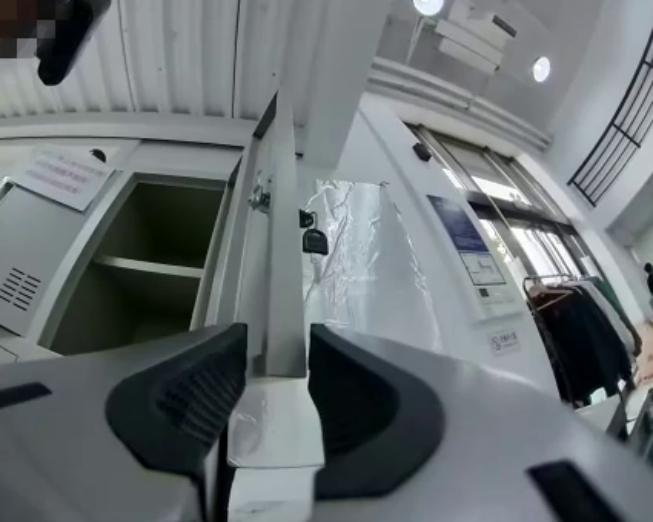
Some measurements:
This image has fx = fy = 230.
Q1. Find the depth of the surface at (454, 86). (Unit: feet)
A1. 10.4 ft

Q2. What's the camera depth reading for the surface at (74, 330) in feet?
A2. 0.9 ft

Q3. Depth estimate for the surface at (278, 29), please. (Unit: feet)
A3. 2.9 ft

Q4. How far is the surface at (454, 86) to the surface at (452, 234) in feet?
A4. 11.7 ft

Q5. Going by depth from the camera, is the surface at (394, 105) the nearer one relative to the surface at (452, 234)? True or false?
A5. false

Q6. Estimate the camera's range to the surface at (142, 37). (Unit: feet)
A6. 2.3 ft

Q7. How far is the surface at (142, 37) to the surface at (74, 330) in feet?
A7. 5.3 ft

